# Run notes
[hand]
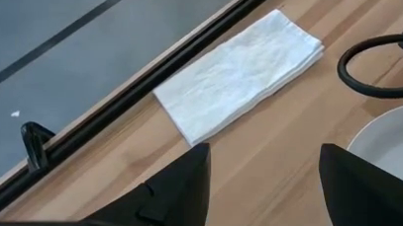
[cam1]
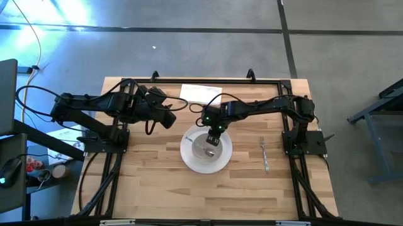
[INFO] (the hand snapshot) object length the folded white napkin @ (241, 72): 238 mm.
